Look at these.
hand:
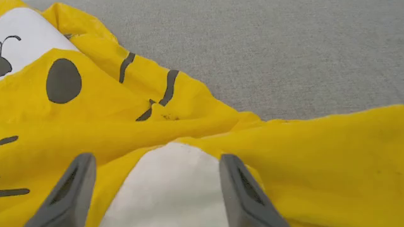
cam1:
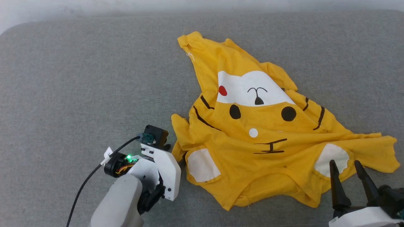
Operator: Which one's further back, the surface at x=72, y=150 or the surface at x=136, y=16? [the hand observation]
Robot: surface at x=136, y=16
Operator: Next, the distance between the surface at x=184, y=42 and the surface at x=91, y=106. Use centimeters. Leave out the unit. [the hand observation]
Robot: 11.3
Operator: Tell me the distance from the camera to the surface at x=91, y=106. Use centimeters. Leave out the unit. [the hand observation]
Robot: 19.7
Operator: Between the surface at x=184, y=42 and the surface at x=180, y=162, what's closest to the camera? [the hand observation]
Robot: surface at x=180, y=162
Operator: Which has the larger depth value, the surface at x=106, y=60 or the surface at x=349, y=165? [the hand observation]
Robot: surface at x=106, y=60
